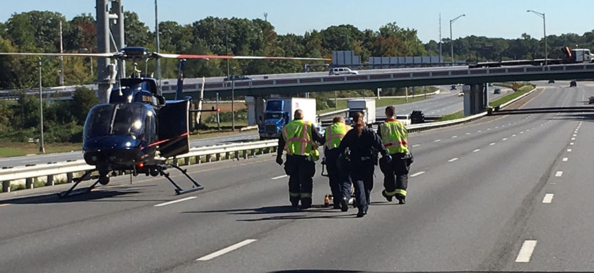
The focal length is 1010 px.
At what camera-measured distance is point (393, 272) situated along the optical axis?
10.6m

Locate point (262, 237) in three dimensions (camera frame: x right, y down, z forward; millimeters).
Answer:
(-471, 1374, 13685)

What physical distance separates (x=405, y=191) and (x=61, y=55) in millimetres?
6468

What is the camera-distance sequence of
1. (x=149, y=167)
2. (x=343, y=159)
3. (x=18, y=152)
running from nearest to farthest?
(x=343, y=159)
(x=149, y=167)
(x=18, y=152)

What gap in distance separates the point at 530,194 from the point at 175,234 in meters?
8.61

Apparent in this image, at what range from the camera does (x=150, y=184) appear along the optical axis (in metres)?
23.8

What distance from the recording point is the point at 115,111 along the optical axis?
780 inches

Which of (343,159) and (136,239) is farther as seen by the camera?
(343,159)

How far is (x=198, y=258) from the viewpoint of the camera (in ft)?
38.7

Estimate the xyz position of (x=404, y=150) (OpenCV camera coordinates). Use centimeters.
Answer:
(189, 24, 1774)

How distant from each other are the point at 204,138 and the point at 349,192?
2432 inches

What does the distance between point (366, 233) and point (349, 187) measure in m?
2.64

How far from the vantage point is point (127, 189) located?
22521 millimetres

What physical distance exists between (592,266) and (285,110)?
179ft

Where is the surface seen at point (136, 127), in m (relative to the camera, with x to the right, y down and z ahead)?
(-3.17, -0.17, 19.87)

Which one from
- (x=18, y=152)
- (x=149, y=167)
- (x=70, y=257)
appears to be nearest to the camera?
(x=70, y=257)

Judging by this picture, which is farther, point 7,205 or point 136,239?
point 7,205

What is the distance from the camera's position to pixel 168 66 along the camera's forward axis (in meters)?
60.0

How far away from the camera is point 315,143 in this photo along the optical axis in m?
17.7

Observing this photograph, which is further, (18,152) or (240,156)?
(18,152)

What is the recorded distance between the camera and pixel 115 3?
2827cm

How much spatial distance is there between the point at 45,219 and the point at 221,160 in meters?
19.7

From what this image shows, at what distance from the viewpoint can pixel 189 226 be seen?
15.1 meters
